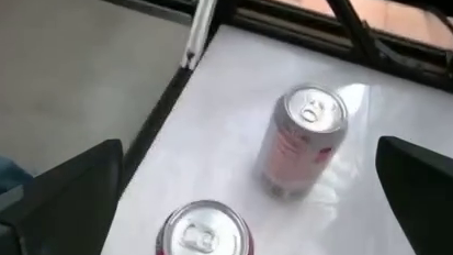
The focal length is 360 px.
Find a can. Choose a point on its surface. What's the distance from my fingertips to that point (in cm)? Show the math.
Where the fingertips would meet: at (252, 158), depth ≈ 10.9 cm
Can: at (203, 239), depth ≈ 22.7 cm
Forward = object depth − fingertip depth = 22.7 − 10.9 = 11.8 cm
Right of the fingertips ≈ -2.0 cm
Down from the fingertips ≈ 7.2 cm
Straight-line distance = √(forward² + right² + down²) = √(11.8² + (-2.0)² + 7.2²) = 14.0 cm
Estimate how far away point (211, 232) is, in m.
0.230
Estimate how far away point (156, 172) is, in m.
0.389
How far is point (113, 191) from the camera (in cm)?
10.0
